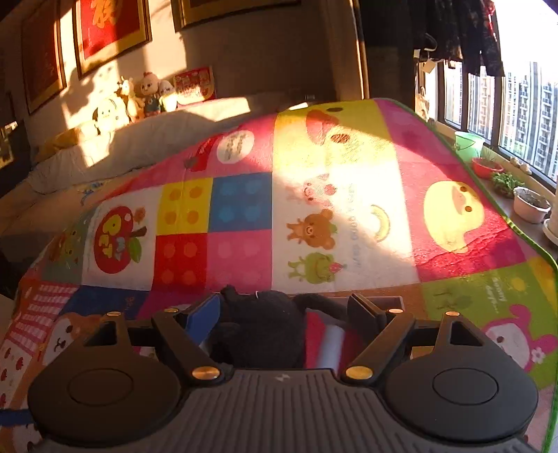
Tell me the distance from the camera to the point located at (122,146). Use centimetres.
Close to 128.6cm.
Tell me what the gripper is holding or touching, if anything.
A dark, rounded object is visible between the gripper's fingers, but it isn't clear that they are touching it.
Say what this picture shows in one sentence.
It shows a black gripper in front of a box and a colourful cartoon-printed mat in a sunlit room with a window, potted plants and framed pictures.
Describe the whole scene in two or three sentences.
A black two-fingered gripper is in front of an open box with a dark, rounded object in it, and a brightly coloured mat printed with cartoon animals and fruit fills much of the view behind. Stuffed toys sit in the sunlight at the upper left, below framed pictures on the wall. On the right, potted plants stand on a window ledge, with tall buildings visible outside.
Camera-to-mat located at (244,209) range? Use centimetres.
Estimated at 39.9cm.
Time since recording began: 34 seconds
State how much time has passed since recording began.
34 seconds have passed since recording began.
